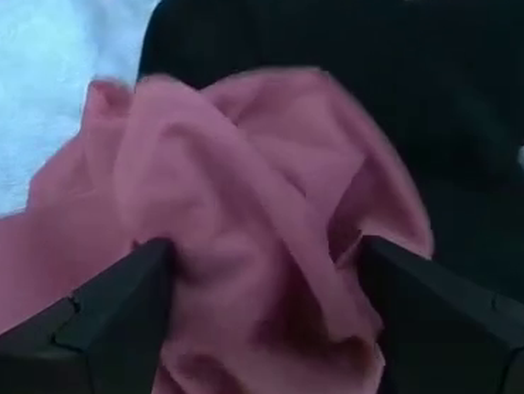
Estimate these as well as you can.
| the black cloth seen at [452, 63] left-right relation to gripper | Right. |
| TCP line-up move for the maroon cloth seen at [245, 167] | Left 0 centimetres; up 2 centimetres. |
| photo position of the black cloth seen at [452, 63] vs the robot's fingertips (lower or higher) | Higher. |
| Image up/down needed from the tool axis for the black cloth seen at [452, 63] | Up. |
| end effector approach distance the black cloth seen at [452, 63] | 7 centimetres. |
